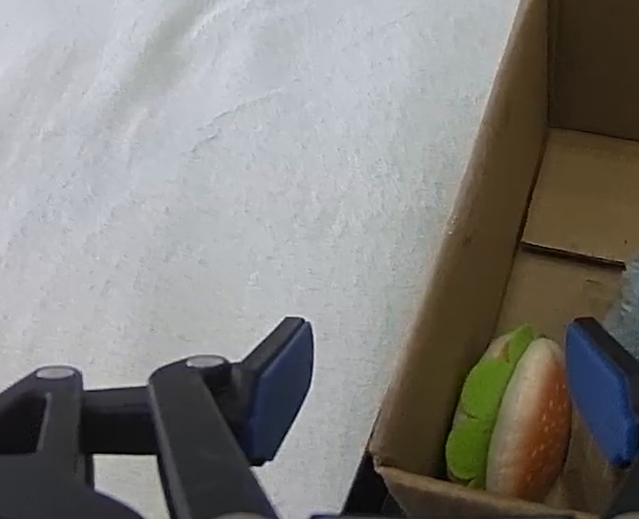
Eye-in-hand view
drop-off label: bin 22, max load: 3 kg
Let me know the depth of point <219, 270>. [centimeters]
32.5 cm
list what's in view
Gripper, cardboard box, burger-like plush, white cloth, part of a pale bluish item
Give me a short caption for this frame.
A gripper with blue pads is open over the edge of a cardboard box holding a plush toy.
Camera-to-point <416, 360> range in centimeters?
16.5 cm
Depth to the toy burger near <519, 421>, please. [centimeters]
18.6 cm
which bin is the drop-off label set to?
Bin 22
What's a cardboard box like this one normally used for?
It's normally used for storing or shipping things.
